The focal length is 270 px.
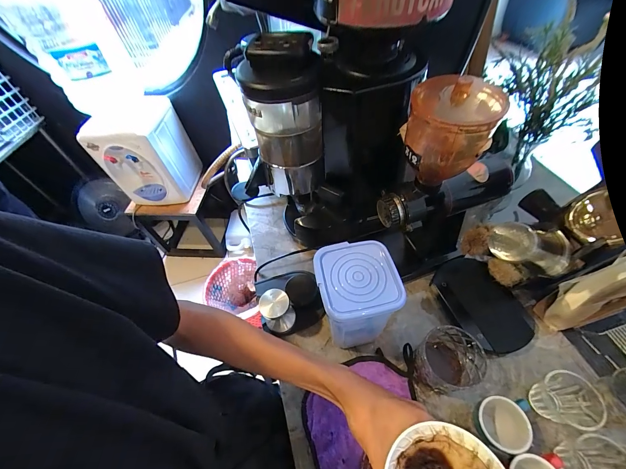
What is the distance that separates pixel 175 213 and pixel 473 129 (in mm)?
1422

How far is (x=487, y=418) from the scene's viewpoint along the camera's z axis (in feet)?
1.34

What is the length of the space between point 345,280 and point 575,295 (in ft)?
1.36

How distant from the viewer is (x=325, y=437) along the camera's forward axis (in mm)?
403

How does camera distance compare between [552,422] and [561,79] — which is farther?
[561,79]

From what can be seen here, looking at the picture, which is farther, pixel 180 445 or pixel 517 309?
pixel 517 309

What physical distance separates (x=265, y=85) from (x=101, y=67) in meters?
0.93

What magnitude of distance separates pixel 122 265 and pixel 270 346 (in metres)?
0.20

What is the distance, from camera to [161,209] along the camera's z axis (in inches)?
54.61

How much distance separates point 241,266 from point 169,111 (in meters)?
0.82

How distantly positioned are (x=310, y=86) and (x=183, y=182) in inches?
47.68

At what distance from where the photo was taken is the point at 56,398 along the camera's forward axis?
162 mm

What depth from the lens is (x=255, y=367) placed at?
34.7 cm

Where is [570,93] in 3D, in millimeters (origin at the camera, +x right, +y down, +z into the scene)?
(488, -268, 505)

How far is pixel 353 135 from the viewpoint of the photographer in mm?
465

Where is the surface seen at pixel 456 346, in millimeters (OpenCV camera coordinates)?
(232, 181, 431)

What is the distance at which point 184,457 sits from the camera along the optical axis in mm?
232

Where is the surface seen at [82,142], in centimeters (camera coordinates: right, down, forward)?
(-93.2, -37.1, 107.7)

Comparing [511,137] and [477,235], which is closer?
[477,235]

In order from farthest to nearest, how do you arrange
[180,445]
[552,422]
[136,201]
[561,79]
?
[136,201] → [561,79] → [552,422] → [180,445]

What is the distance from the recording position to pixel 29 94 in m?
1.20

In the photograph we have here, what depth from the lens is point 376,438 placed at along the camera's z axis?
27.8 cm

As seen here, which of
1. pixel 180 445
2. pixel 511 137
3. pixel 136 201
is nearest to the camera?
pixel 180 445
